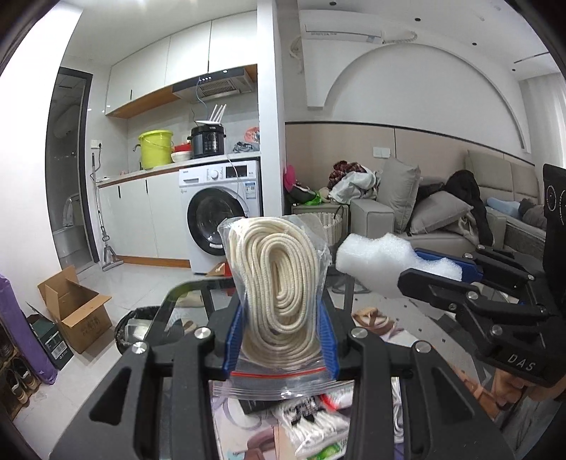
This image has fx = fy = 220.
- closest between the point at (290, 344) and the sofa at (443, 227): the point at (290, 344)
- estimated depth of the yellow bucket at (155, 149): 1.5m
- camera range to the point at (327, 226): 1.3m
- the point at (381, 190) depth (from camera): 1.5m
- lens-to-point at (419, 76) distance: 1.5m
- the point at (158, 145) depth (from camera): 1.5m
- range to the point at (413, 195): 1.2m
